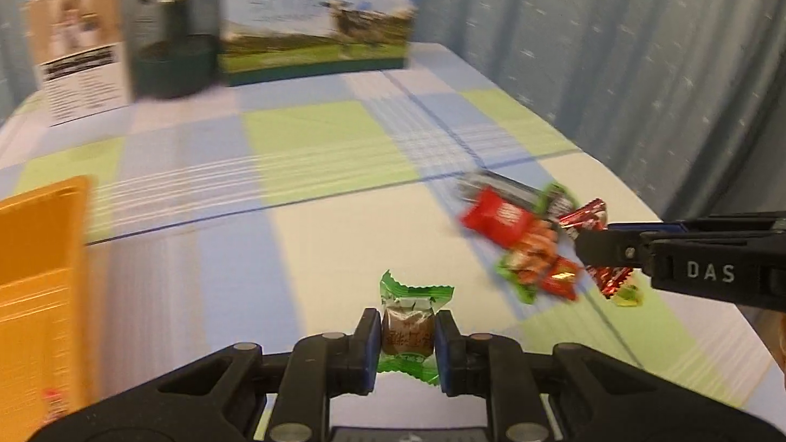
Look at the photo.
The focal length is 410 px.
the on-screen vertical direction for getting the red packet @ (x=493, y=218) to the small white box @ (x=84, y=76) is up
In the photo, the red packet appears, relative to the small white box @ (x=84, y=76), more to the right.
